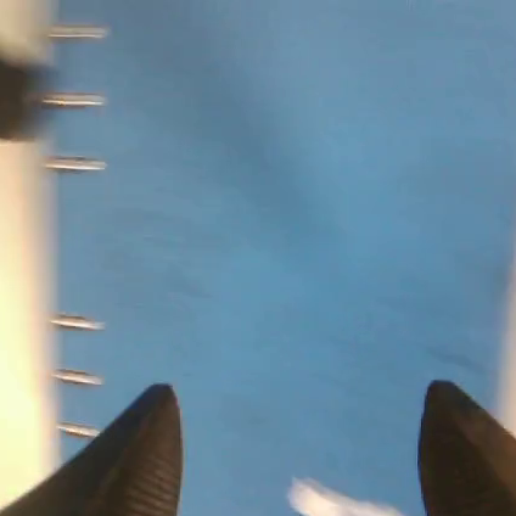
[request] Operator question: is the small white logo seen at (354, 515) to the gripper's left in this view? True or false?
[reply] false
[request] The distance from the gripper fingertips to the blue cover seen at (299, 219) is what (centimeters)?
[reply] 7
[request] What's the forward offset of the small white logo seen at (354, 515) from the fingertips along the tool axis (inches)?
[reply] 2
